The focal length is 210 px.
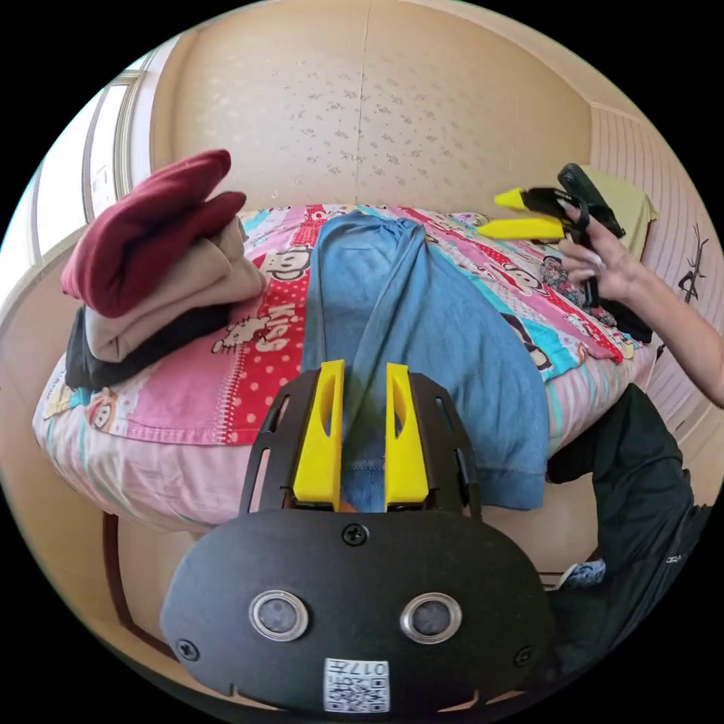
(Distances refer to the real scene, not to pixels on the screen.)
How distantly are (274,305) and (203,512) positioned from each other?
29.3 cm

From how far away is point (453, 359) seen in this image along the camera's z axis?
217 millimetres

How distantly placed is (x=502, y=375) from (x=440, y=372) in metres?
0.077

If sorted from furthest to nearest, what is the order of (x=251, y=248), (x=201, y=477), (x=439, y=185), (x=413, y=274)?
(x=439, y=185) > (x=251, y=248) > (x=413, y=274) > (x=201, y=477)

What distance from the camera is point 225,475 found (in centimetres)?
14.6

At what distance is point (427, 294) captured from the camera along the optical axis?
0.315m

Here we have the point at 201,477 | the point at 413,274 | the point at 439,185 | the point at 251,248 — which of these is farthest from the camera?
the point at 439,185

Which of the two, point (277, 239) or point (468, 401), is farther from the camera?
point (277, 239)

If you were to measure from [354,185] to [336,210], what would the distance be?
401 mm

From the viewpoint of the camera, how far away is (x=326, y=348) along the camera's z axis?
225 millimetres

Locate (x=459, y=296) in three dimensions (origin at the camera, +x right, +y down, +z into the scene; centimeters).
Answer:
(15.6, -11.6, 31.5)

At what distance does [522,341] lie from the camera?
0.914 ft

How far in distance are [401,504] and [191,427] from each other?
0.646 feet

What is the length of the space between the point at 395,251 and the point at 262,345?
41.4 centimetres

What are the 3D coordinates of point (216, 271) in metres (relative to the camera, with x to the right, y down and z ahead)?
(-0.190, -0.125, 0.220)

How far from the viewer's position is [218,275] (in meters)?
0.228

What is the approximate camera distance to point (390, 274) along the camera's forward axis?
359 mm

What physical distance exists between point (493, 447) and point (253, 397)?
9.28 inches

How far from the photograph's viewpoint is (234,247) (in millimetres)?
223

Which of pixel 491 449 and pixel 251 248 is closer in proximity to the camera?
pixel 491 449

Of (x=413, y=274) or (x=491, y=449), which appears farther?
(x=413, y=274)

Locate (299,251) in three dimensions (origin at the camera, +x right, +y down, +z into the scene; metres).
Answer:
(-0.165, -0.302, 0.490)

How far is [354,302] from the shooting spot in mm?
293
